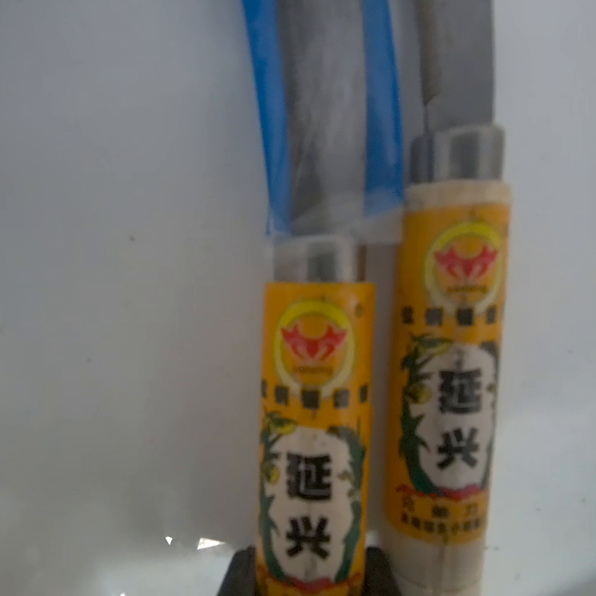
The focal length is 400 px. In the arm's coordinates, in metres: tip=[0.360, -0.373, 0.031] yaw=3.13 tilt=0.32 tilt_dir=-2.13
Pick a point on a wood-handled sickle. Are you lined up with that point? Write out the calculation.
Wood-handled sickle: at (314, 423)
Going straight down, the gripper lands at: (293, 567)
Error right in the image ≈ 0.000 m
Error up in the image ≈ 0.043 m
Image right, in the arm's axes = (cos(yaw), sin(yaw)) = (cos(3.13), sin(3.13)) = (-1.000, 0.012)
Image up, in the arm's axes = (-sin(yaw), cos(yaw)) = (-0.012, -1.000)
Move = error right · image right + error up · image up = 0.000 · (-1.000, 0.012) + 0.043 · (-0.012, -1.000) = (-0.001, -0.043) m
Goal = tip + move = (0.360, -0.373) + (-0.001, -0.043) = (0.359, -0.416) m
Distance to move = √((-0.001)² + (-0.043)²) = 0.043 m
Lined up (within 0.02 m)? 0.043 ≥ 0.02, so no
